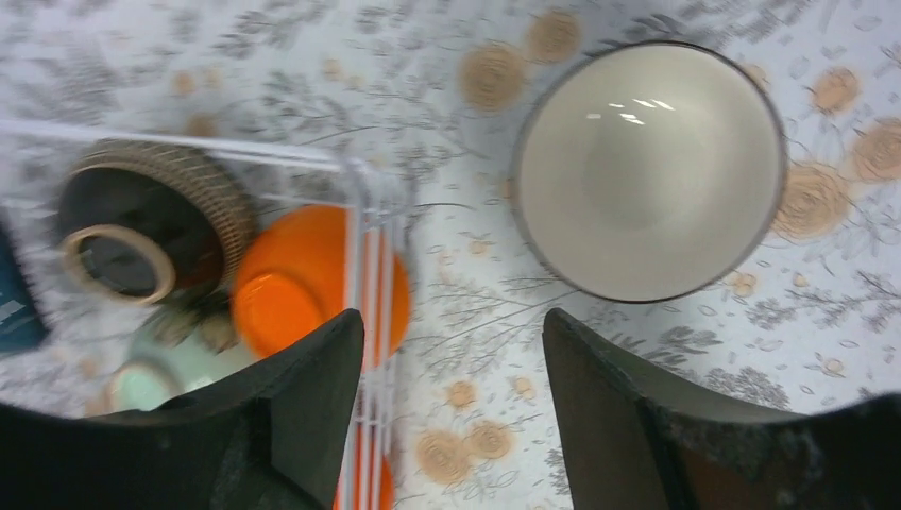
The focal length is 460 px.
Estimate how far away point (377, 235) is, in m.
0.280
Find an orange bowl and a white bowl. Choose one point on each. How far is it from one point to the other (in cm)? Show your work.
Orange bowl: at (289, 278), depth ≈ 24.7 cm
White bowl: at (648, 170), depth ≈ 20.4 cm
Offset across the image ≈ 18.2 cm
Depth offset = 24.7 − 20.4 = 4.3 cm
Total distance = √(offset across the image² + depth offset²) = √(18.2² + 4.3²) = 18.7 cm
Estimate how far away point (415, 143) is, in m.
0.294
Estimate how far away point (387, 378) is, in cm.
34.0
